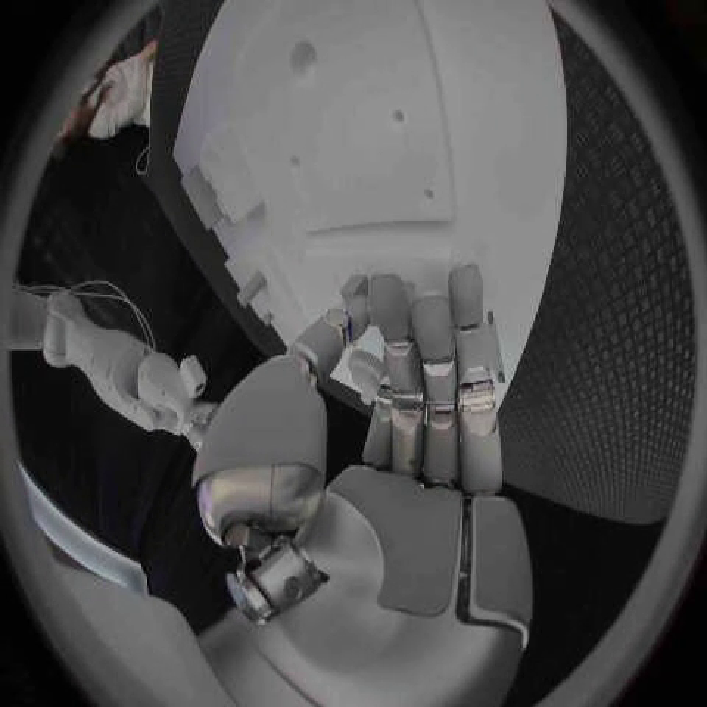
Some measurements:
The camera is separated from the point at (508, 227) by 6.7 cm.
In camera coordinates, the point at (195, 323) has a depth of 82.3 cm.
In camera coordinates, the point at (455, 245) has a depth of 8.9 cm.
